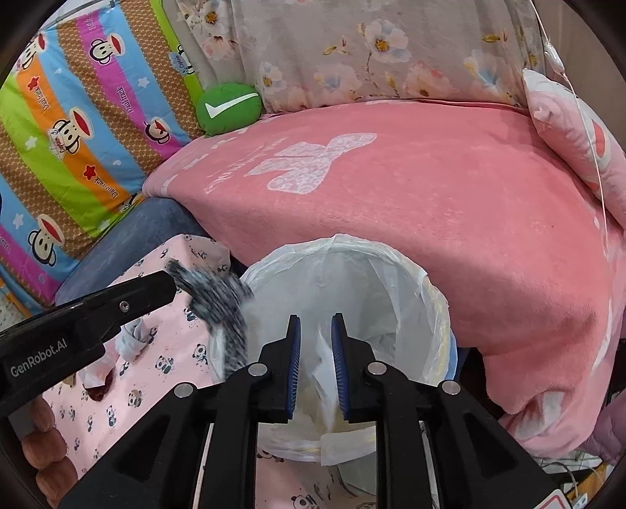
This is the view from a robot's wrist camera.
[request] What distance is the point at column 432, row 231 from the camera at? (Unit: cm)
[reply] Approximately 25.6 centimeters.
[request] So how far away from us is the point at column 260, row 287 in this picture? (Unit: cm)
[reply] Approximately 31.4 centimeters.
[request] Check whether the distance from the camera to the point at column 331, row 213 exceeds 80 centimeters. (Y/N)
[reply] N.
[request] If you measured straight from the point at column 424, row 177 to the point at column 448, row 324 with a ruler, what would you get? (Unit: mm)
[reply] Approximately 235 millimeters.
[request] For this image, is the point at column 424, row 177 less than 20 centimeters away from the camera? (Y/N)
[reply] N.
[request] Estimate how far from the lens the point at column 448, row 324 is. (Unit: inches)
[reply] Approximately 7.8 inches.
